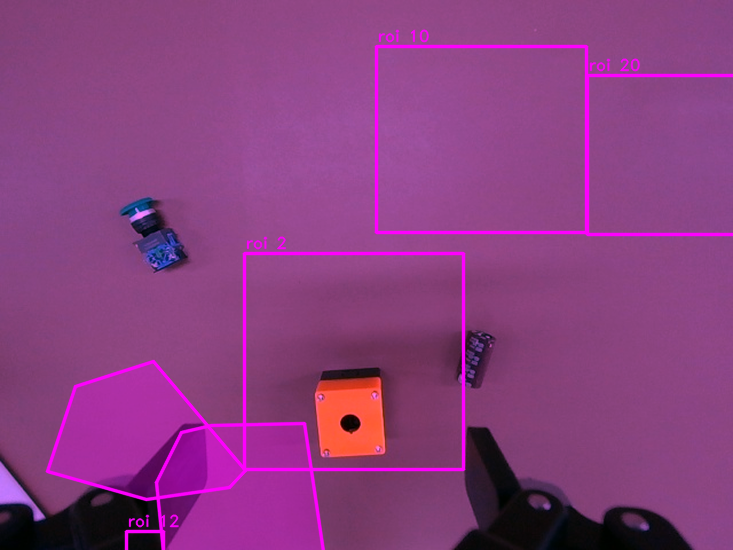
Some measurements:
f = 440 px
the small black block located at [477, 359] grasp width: 3.3 centimeters
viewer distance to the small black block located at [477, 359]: 51.5 centimeters
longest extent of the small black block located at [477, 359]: 6.8 centimeters
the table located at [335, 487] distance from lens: 57.3 centimeters
